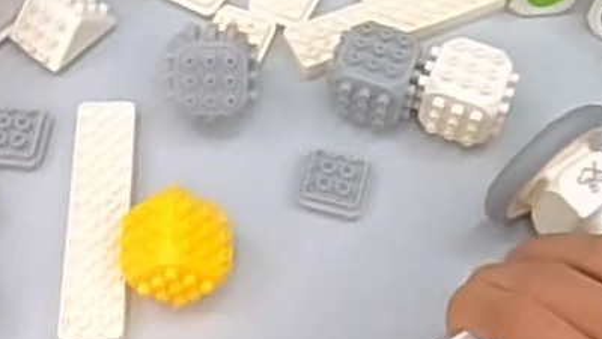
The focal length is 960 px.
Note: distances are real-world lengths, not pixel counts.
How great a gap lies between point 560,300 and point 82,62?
0.765 ft

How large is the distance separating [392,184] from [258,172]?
5.6cm

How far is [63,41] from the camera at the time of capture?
40.6 centimetres

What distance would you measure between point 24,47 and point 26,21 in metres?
0.01

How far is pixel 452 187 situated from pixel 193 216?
11.4 centimetres

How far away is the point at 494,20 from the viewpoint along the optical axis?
1.447ft

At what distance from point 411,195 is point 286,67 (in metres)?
0.08

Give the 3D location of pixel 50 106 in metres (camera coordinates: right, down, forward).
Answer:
(-0.105, -0.027, 0.403)

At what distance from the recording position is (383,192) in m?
0.40

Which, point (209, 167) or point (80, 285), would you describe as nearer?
point (80, 285)

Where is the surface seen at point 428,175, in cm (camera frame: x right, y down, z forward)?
(5.3, 0.2, 40.0)

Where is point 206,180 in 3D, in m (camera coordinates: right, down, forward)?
(-0.038, 0.004, 0.393)

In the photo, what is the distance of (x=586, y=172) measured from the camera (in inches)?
13.82

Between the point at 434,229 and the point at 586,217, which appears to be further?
the point at 434,229

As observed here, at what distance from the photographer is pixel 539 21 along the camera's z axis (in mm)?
442

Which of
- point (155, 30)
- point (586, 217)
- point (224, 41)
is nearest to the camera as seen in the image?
point (586, 217)

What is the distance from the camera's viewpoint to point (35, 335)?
13.93 inches

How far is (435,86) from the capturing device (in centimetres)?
38.4

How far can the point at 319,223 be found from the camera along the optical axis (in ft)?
1.27

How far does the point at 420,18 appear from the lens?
1.415 feet

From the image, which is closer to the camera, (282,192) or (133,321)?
(133,321)

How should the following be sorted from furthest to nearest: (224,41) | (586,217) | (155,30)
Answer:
(155,30) > (224,41) > (586,217)

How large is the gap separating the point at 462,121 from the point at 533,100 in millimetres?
52
